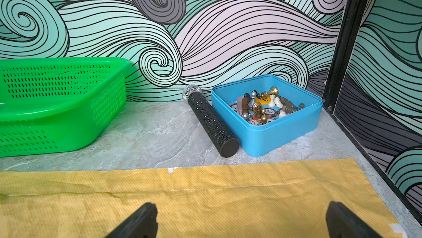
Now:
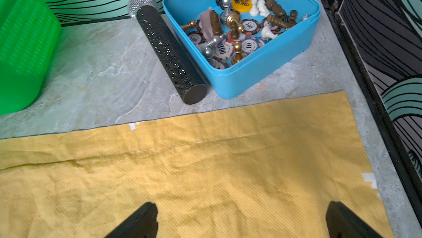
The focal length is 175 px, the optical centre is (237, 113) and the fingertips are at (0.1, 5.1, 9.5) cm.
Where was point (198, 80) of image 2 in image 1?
[234, 136]
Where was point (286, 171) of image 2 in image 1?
[315, 218]
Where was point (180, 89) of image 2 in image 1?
[217, 142]
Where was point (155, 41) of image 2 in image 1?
[200, 111]
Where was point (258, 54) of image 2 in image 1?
[281, 120]
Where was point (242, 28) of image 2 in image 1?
[264, 111]
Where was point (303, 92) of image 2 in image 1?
[318, 156]
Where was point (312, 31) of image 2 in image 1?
[317, 116]
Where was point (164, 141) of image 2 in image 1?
[198, 184]
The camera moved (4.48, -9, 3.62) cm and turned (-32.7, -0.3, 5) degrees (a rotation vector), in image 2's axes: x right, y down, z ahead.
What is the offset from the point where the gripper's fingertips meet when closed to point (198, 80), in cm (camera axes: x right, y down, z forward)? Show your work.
Match in image 1: (234, 136)
Lens distortion: small, but non-square pixels can throw off triangulation
Estimated depth: about 23.6 cm
Right of the camera: about -5.3 cm
Down from the camera: about -4.1 cm
From the fingertips = (right, down, depth) - fingertips = (-5.3, -4.1, 23.6) - (0.1, 5.1, 9.5) = (-5.4, -9.2, 14.1) cm
Between the fingers? no
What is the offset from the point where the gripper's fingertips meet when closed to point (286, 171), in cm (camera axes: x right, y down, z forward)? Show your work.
Match in image 1: (315, 218)
Lens distortion: small
With the camera's turn undone = (315, 218) rotated by (32.7, 0.3, -5) degrees = (309, 102)
Disparity in y = 102 - 171 = -69 px
Pixels from centre = 102 - 113 = -11 px
Depth = (focal length * move down - pixels from centre * move ahead) / disparity = (175 * (-9) - (-11) * 3.62) / (-69) = (-1575 - (-39.82)) / (-69) = -1535.18 / (-69) = 22.2 cm
Right of the camera: about 6.2 cm
Down from the camera: about 6.9 cm
From the fingertips = (right, down, depth) - fingertips = (6.2, 6.9, 22.2) - (0.1, 5.1, 9.5) = (6.1, 1.8, 12.7) cm
Between the fingers? no
